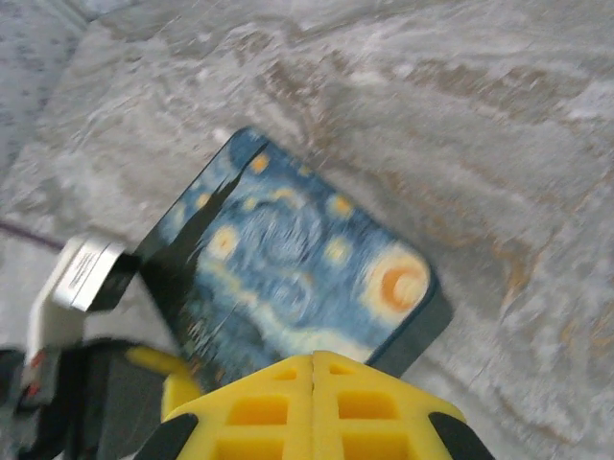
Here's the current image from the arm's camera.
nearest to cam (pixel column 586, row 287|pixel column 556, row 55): pixel column 586, row 287
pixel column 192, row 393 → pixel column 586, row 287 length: 22 cm
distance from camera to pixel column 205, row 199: 25 cm
